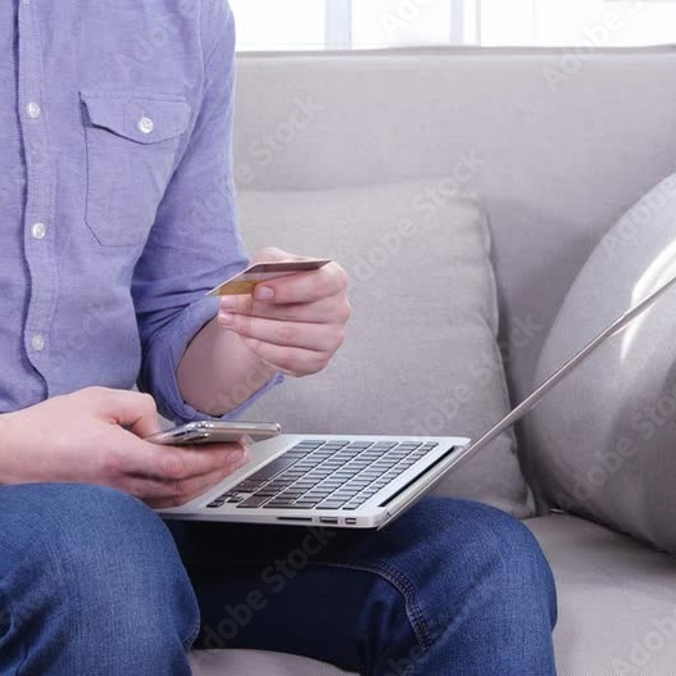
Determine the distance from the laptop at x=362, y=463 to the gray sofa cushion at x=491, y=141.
0.6 meters
